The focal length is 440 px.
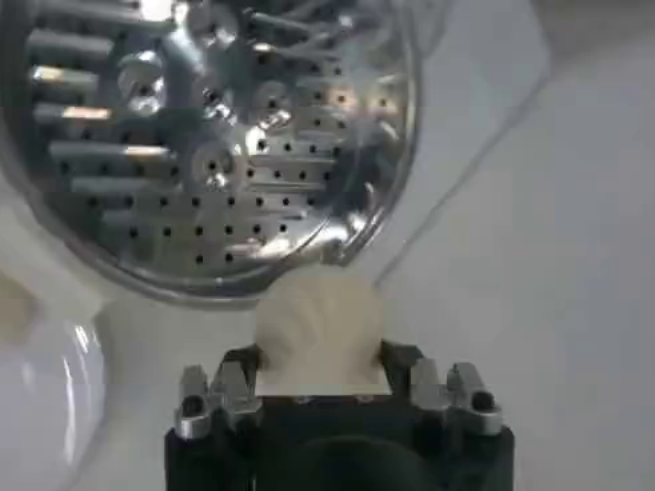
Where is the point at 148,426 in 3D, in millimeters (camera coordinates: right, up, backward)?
(-200, -202, -470)

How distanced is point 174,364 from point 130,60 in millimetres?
323

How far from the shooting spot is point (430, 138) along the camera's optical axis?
2.106 ft

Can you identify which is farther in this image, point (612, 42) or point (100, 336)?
point (612, 42)

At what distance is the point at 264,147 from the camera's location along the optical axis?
356 millimetres

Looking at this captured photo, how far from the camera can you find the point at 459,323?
27.22 inches

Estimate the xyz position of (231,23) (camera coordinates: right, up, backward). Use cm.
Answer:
(-7.4, 17.1, -33.2)

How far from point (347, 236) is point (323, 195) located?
0.07 m

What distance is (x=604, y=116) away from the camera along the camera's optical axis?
660 mm

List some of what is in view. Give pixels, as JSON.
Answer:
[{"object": "held bun", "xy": [320, 328]}]

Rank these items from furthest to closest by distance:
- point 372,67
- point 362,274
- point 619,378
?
point 619,378, point 362,274, point 372,67

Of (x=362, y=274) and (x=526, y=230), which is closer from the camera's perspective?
(x=362, y=274)

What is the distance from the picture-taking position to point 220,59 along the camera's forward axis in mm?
331

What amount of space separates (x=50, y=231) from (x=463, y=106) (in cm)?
60.3

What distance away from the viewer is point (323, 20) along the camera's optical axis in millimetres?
372

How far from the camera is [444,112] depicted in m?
0.65

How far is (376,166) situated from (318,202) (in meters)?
0.06

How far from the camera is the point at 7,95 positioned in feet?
0.85
